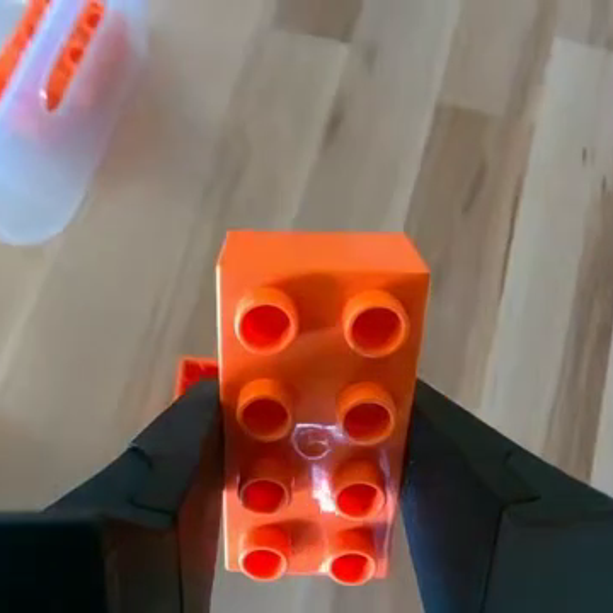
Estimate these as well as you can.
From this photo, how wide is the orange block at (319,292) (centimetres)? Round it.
about 3 centimetres
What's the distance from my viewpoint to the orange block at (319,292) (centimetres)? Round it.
about 8 centimetres
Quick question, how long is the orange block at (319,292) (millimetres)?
about 62 millimetres
